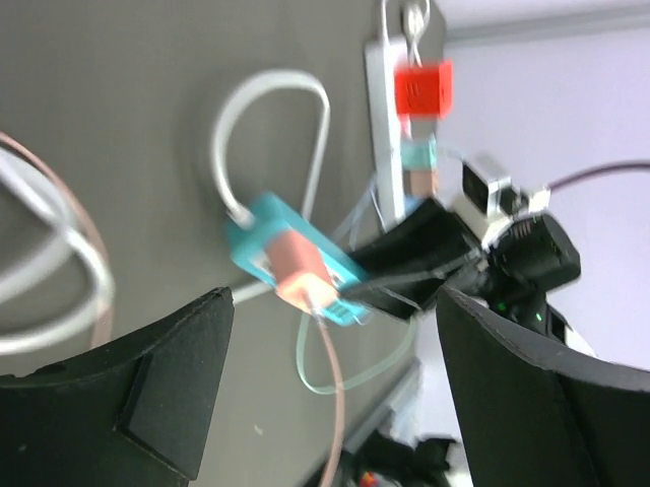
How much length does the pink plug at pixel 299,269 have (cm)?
5.2 cm
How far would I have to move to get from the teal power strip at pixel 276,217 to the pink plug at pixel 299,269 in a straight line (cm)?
4.6 cm
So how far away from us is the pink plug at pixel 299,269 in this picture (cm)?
24.5 cm
